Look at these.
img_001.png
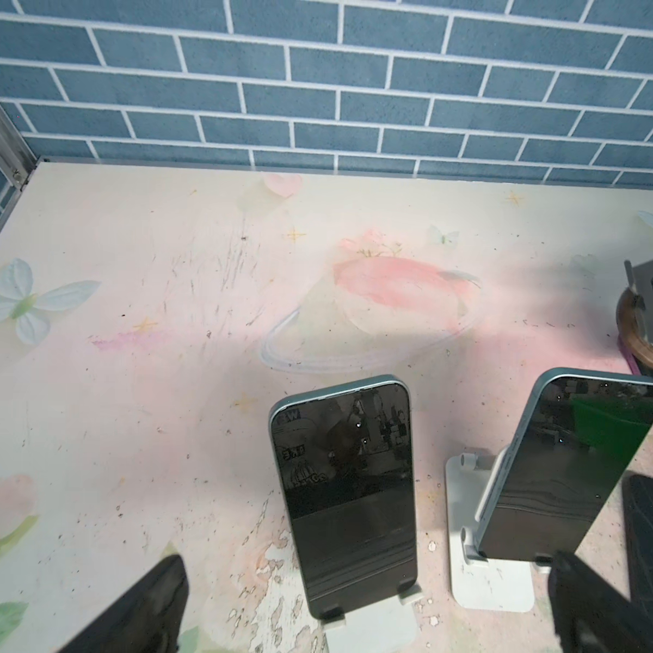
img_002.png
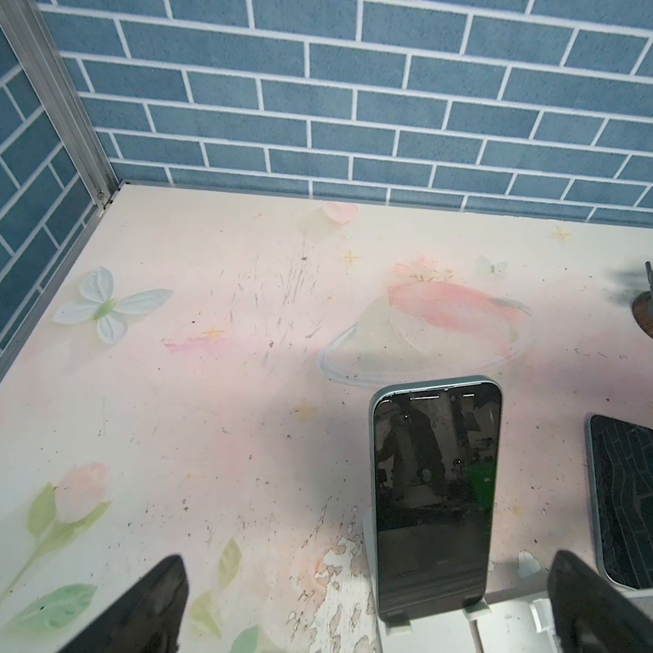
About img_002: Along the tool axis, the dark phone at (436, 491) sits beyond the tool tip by 0.09 metres.
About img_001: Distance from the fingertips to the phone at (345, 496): 0.11 metres.
